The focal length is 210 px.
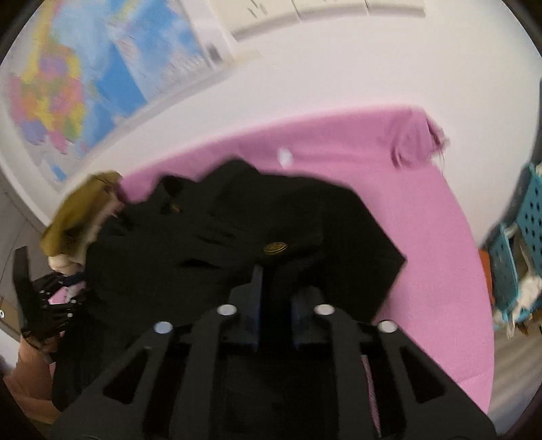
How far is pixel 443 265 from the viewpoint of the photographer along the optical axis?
12.5 centimetres

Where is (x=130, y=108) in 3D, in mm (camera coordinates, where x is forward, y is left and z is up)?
(268, 250, 199)

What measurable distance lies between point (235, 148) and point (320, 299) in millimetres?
282

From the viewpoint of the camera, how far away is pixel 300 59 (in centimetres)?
20.0

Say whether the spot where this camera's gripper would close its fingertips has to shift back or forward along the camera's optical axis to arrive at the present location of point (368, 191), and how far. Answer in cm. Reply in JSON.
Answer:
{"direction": "forward", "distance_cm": 7.8}

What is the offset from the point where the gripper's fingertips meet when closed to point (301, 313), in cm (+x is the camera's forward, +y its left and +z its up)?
(-4.9, -1.1, -0.2)

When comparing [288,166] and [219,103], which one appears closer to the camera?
[219,103]

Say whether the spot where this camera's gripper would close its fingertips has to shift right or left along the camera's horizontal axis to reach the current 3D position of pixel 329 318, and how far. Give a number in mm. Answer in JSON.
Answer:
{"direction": "right", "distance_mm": 21}

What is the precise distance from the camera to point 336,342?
61 millimetres

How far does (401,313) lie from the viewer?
12.0cm

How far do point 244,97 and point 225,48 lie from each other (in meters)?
0.080

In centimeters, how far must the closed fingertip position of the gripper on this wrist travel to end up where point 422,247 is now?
12.7

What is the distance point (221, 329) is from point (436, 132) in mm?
356

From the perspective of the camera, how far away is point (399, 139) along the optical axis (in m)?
0.247

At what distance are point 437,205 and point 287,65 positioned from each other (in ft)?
0.773

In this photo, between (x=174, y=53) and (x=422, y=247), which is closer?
(x=422, y=247)

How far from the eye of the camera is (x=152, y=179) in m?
0.390

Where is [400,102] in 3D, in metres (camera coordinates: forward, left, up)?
(0.211, -0.174, 0.162)

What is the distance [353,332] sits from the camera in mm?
65

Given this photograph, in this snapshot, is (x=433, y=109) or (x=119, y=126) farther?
(x=119, y=126)

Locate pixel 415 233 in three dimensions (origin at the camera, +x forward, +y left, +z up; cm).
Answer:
(15.4, -12.6, -1.1)

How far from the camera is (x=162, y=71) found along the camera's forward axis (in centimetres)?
21.9

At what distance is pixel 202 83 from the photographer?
0.238 metres

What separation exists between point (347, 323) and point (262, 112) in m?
0.282

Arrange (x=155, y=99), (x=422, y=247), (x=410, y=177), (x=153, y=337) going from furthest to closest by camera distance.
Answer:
(x=155, y=99)
(x=410, y=177)
(x=422, y=247)
(x=153, y=337)

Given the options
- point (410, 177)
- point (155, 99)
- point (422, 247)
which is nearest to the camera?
point (422, 247)

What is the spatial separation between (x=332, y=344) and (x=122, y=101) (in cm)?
42.9
